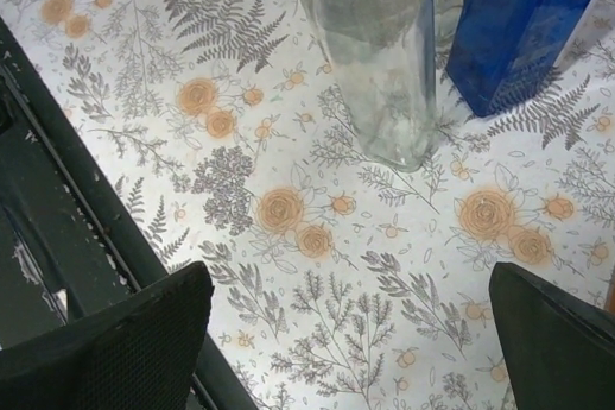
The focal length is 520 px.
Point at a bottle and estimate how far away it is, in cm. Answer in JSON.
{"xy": [373, 0], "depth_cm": 25.7}
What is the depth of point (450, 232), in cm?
41.2
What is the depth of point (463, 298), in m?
0.40
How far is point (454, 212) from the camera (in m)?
0.42
